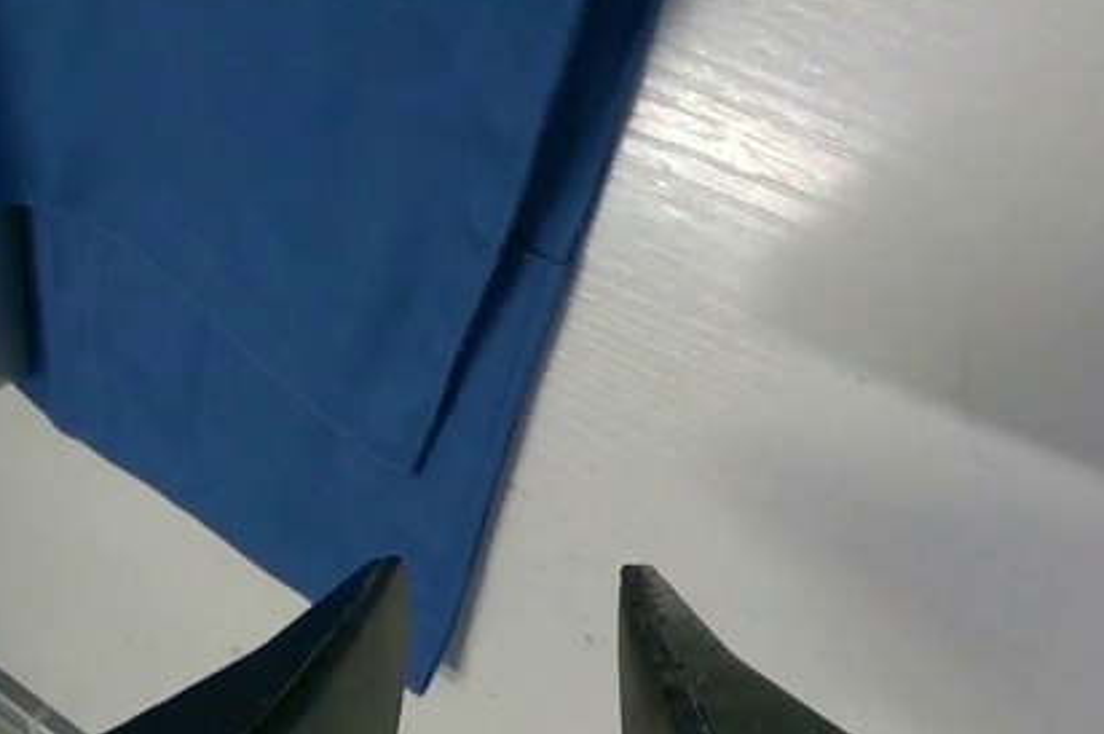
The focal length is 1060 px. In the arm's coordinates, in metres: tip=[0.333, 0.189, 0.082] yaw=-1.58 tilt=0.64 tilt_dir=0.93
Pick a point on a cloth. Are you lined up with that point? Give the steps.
Cloth: pixel (296, 76)
Where the gripper would land if lowered straight down: (704, 400)
Gap right in the picture ≈ -0.091 m
Gap up in the picture ≈ 0.051 m
Picture right, in the arm's axes = (cos(yaw), sin(yaw)) = (cos(-1.58), sin(-1.58)) = (-0.009, -1.000)
Picture up, in the arm's axes = (-sin(yaw), cos(yaw)) = (1.000, -0.009)
Move = gap right × picture right + gap up × picture up = -0.091 × (-0.009, -1.000) + 0.051 × (1.000, -0.009) = (0.052, 0.091) m
Target = tip + move = (0.333, 0.189) + (0.052, 0.091) = (0.385, 0.280) m
Distance to move = √(0.052² + 0.091²) = 0.105 m
Lined up (within 0.02 m)? 0.105 ≥ 0.02, so no
